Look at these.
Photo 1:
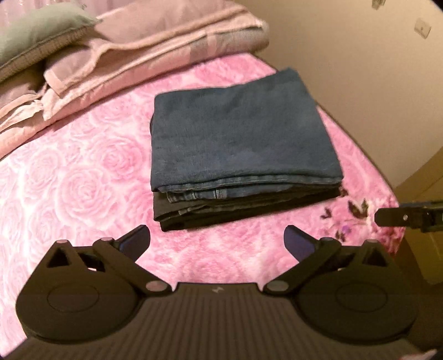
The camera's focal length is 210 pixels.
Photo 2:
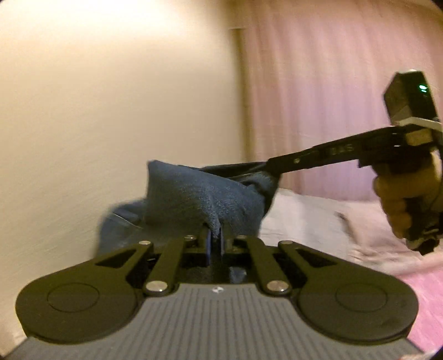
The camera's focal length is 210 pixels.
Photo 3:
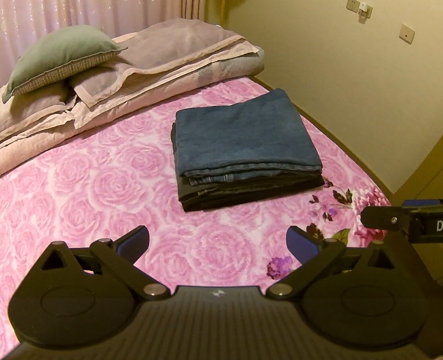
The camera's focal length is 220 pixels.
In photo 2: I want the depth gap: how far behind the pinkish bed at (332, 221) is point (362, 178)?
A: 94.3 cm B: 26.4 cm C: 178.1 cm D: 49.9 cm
D
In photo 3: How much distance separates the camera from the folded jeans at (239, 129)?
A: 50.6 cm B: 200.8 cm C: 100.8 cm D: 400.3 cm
A
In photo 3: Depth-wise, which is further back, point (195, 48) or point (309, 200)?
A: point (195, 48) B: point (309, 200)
A
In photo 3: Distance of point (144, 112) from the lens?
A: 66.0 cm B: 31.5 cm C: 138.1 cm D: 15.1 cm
A
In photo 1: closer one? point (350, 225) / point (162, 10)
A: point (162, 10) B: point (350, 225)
B
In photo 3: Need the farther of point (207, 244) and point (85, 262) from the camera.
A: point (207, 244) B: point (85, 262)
A
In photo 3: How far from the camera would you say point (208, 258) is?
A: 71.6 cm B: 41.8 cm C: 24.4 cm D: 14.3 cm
B
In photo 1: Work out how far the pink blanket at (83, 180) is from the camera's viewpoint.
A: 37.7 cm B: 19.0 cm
A
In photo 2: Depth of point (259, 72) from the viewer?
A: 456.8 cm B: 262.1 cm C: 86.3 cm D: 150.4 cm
D
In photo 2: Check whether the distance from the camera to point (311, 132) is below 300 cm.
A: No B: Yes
B
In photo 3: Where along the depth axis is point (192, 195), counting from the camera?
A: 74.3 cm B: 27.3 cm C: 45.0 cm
C
